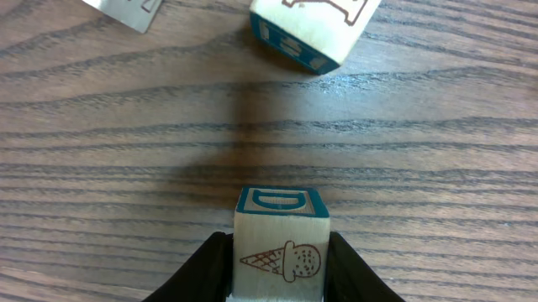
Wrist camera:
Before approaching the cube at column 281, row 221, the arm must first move 0.2 inches right and 0.7 inches up.
